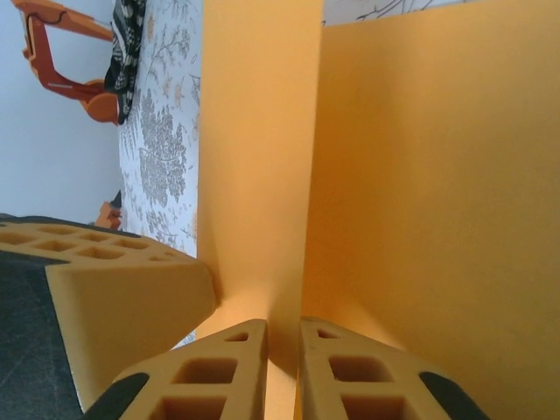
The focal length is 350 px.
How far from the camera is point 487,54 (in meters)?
0.069

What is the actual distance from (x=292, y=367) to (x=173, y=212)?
0.204 meters

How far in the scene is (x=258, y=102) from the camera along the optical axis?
9.5 centimetres

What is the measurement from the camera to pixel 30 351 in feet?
0.239

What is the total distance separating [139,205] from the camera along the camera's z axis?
38.0 cm

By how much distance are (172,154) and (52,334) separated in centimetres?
20.0

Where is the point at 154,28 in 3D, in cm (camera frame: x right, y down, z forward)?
(-10.1, -14.5, 27.4)

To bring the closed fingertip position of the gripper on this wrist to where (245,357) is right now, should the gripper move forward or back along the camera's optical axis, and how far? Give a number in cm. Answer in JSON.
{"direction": "back", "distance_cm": 2.3}

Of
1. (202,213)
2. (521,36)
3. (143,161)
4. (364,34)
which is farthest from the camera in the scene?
(143,161)

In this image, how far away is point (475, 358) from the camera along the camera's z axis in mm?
76

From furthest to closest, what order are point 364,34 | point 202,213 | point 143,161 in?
point 143,161, point 202,213, point 364,34

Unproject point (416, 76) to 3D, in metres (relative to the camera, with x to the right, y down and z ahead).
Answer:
(0.033, -0.032, 0.083)

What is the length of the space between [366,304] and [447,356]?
27 mm

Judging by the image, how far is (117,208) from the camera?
559 mm

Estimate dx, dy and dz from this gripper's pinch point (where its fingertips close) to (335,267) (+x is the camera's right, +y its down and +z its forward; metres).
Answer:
(0.017, -0.015, 0.020)

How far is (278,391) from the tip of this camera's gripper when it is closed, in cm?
1.6

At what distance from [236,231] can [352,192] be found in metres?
0.037

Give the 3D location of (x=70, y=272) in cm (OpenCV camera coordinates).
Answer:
(-4.4, 1.3, 7.2)

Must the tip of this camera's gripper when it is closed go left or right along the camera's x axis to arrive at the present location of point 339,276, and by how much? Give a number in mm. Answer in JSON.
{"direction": "right", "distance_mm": 18}

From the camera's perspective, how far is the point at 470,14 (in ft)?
0.233

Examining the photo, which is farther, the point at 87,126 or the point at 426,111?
the point at 87,126

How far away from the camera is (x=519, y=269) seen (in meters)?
0.067

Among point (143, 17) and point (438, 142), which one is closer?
point (438, 142)

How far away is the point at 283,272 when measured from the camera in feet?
0.296

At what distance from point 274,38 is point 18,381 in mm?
98

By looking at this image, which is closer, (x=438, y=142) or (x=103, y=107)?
(x=438, y=142)

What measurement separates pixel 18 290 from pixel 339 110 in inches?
3.68
